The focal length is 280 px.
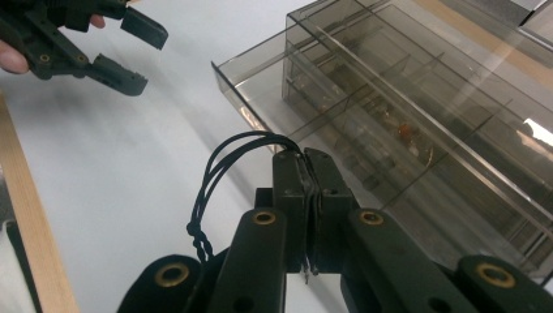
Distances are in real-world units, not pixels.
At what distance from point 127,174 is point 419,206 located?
25.8cm

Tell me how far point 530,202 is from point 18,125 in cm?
42.8

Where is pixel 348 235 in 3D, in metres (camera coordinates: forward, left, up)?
(0.071, -0.018, -0.020)

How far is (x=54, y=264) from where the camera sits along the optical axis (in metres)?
0.232

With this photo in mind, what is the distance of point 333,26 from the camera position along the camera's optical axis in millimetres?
252

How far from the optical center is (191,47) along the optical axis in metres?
0.349

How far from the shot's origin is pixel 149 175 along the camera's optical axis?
269mm

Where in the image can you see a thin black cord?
[218, 176]

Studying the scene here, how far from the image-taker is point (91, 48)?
344 mm

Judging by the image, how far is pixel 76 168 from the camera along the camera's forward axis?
0.271m

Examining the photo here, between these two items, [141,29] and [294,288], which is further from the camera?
[141,29]

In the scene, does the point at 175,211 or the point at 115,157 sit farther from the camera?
the point at 115,157

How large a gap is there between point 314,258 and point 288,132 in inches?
8.57

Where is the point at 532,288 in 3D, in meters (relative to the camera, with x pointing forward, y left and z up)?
(0.053, -0.048, -0.025)

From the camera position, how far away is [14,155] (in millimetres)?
278

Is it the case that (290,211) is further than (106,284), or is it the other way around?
(106,284)

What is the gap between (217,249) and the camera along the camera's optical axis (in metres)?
0.239

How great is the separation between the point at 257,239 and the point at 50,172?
293 millimetres
